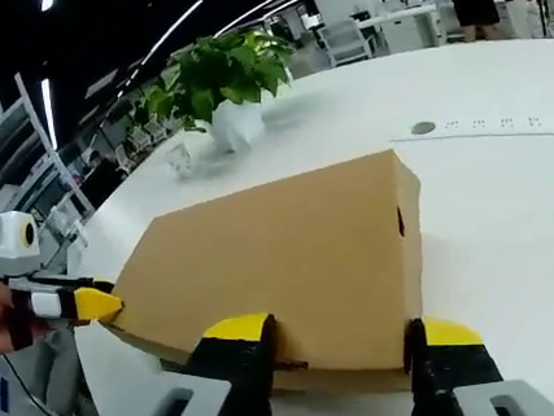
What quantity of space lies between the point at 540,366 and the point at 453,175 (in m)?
0.221

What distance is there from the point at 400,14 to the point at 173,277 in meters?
3.091

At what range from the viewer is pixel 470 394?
46mm

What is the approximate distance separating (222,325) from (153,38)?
623.5cm

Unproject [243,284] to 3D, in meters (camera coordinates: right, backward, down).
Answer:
(-0.020, -0.150, 0.043)

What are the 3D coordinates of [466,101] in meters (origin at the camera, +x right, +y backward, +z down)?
(0.305, -0.348, -0.177)

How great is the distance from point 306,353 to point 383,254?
0.183ft

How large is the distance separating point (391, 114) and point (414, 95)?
0.087 m

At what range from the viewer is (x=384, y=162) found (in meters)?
0.161

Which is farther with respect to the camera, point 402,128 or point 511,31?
point 511,31

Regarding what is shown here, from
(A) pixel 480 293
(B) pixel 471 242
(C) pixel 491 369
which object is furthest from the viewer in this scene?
(B) pixel 471 242

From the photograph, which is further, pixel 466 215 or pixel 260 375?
pixel 466 215

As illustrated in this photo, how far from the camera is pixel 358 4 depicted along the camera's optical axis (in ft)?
12.685

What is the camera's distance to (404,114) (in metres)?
0.411

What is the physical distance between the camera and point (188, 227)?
23.8 cm

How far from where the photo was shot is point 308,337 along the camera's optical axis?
0.105 meters

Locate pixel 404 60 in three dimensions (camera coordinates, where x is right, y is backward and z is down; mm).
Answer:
(368, -681, -455)

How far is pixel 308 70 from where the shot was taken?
14.190ft

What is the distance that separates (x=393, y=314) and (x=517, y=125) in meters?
0.344

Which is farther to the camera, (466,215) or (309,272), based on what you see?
(466,215)

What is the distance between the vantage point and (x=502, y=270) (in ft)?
0.502

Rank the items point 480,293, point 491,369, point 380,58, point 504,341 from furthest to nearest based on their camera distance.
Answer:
1. point 380,58
2. point 480,293
3. point 504,341
4. point 491,369

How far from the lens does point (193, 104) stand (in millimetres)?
507
